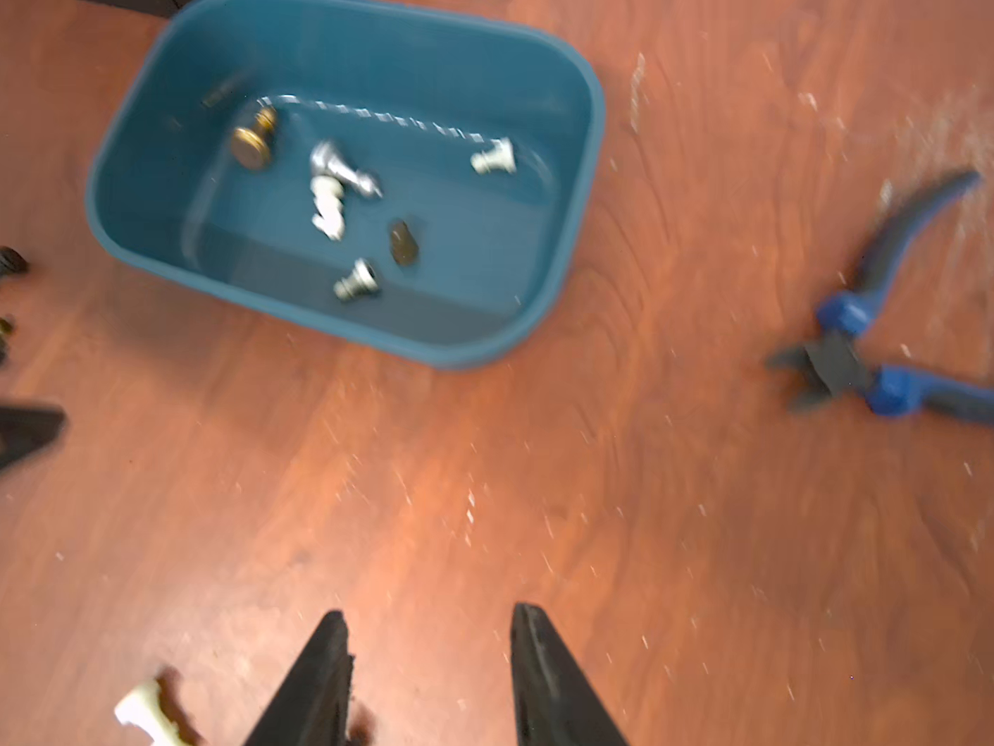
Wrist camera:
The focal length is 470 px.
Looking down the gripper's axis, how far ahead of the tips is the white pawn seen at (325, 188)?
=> 23.4 centimeters
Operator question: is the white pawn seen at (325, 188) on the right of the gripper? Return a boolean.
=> false
